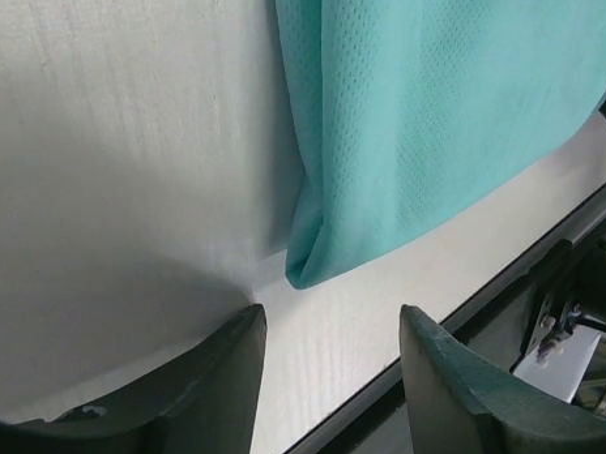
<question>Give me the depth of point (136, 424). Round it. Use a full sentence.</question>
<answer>Point (136, 424) has a depth from the camera of 0.07 m.</answer>
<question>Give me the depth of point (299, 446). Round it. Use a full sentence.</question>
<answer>Point (299, 446) has a depth from the camera of 0.22 m.</answer>
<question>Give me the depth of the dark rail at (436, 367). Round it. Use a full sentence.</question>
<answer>The dark rail at (436, 367) has a depth from the camera of 0.09 m.</answer>
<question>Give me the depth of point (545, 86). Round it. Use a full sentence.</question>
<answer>Point (545, 86) has a depth from the camera of 0.19 m.</answer>
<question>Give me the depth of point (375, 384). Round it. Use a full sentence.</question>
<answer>Point (375, 384) has a depth from the camera of 0.25 m.</answer>
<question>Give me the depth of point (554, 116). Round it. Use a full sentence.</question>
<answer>Point (554, 116) has a depth from the camera of 0.21 m.</answer>
